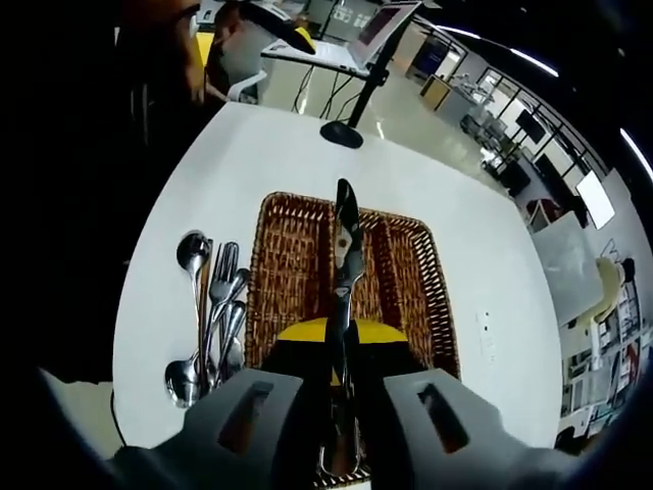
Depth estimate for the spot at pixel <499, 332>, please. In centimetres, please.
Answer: Depth: 32.1 cm.
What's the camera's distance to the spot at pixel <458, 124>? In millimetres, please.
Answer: The camera is 4158 mm from the spot at pixel <458, 124>.
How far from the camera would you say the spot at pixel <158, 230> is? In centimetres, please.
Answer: The spot at pixel <158, 230> sits about 22.0 cm away.
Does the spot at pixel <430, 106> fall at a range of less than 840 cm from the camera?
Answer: yes
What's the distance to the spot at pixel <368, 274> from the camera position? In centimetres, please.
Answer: It's about 29.5 cm away.
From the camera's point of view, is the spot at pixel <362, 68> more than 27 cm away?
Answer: yes
